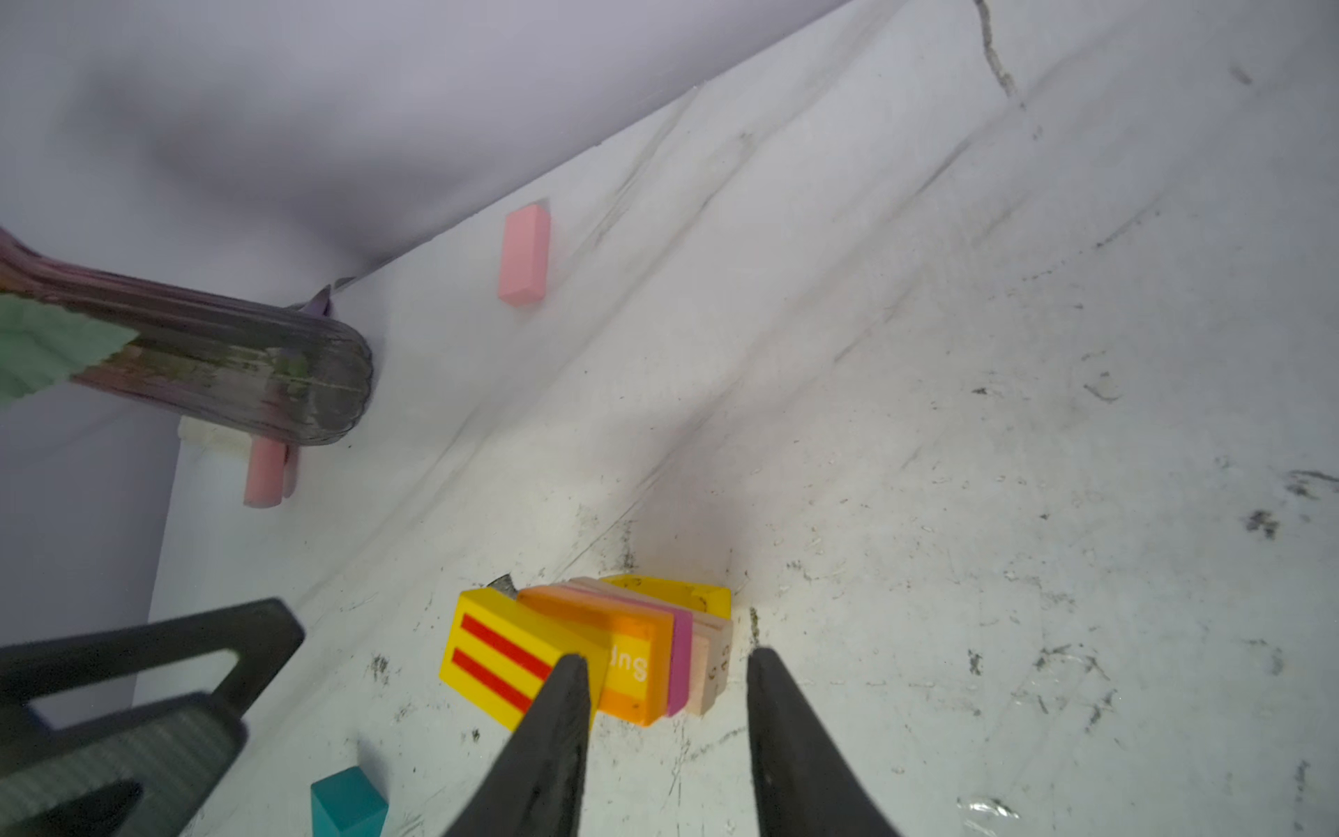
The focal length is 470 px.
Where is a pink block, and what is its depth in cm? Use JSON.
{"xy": [523, 280], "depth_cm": 31.2}
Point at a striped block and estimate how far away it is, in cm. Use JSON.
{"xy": [504, 643], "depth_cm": 15.1}
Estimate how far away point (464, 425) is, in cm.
33.2
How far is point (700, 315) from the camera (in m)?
0.261
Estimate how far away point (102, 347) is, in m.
0.205
